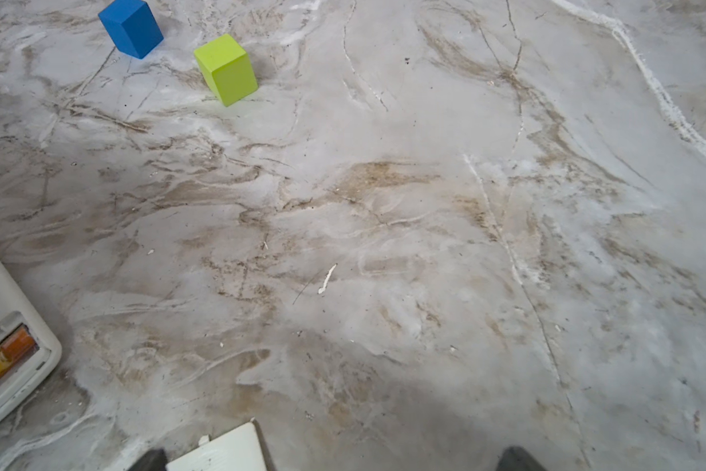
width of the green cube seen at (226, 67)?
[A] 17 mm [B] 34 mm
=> B
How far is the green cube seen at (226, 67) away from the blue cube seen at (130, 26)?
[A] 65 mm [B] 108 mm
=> B
